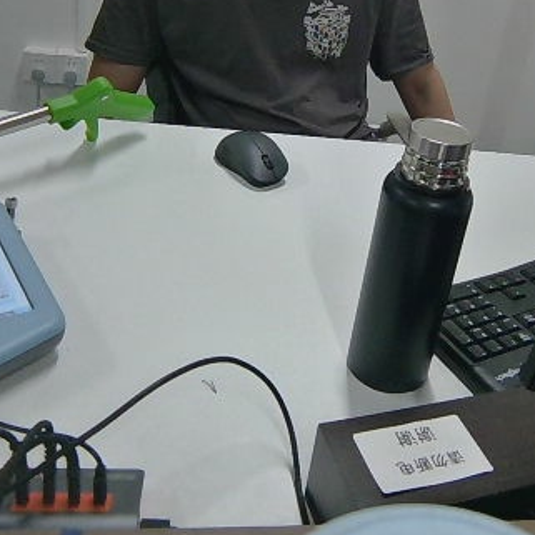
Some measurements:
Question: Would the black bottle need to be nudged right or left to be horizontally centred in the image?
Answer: left

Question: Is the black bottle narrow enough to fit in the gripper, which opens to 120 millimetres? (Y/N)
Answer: Y

